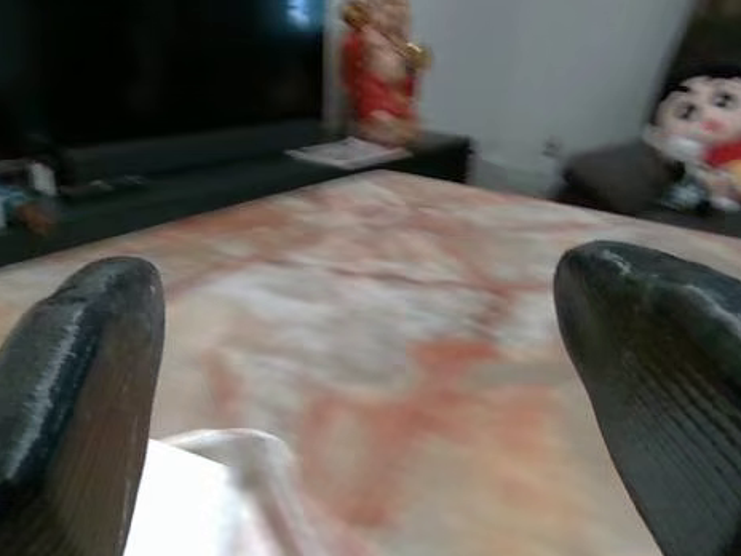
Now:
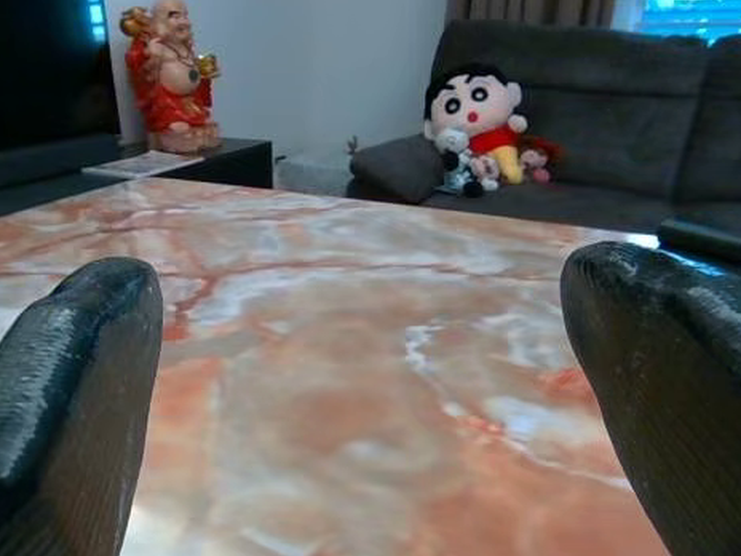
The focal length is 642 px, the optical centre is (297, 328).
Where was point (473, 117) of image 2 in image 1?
[711, 125]
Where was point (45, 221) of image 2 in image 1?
[301, 208]
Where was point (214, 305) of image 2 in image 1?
[515, 324]
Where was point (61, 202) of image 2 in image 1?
[306, 189]
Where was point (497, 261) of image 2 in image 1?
out of view
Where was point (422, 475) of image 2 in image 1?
out of view
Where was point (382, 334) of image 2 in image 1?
hidden
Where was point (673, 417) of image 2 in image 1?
on the gripper
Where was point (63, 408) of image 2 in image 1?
on the gripper
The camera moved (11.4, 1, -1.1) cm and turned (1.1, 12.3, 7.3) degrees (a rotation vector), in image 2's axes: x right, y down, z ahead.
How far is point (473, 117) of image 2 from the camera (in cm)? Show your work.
In image 1: (711, 125)
Lens distortion: too large to triangulate
Estimated depth ≈ 181.0 cm
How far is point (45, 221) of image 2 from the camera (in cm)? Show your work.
In image 1: (301, 208)
Lens distortion: small
Without the rotation = (301, 208) rotated by (-1.1, -12.3, -7.3) degrees = (147, 227)
Disparity in x = 147 − 45 = 102 px
Pixels from centre = 147 − 297 = -150 px
Depth = (focal length × move right − pixels from centre × move ahead) ÷ disparity = (642 × 11.4 − (-150) × (-1.1)) ÷ 102 = (7318.8 − 165) ÷ 102 = 7153.8 ÷ 102 = 70.1 cm
